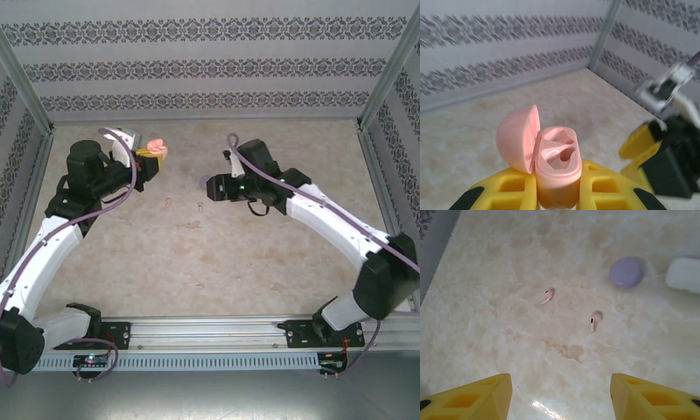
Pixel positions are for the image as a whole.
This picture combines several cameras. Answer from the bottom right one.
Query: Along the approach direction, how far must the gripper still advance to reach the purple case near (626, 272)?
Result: 0.199 m
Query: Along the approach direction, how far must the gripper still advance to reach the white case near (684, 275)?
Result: 0.164 m
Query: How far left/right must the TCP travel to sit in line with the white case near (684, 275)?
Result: right 0.169 m
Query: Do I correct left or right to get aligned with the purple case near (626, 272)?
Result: right
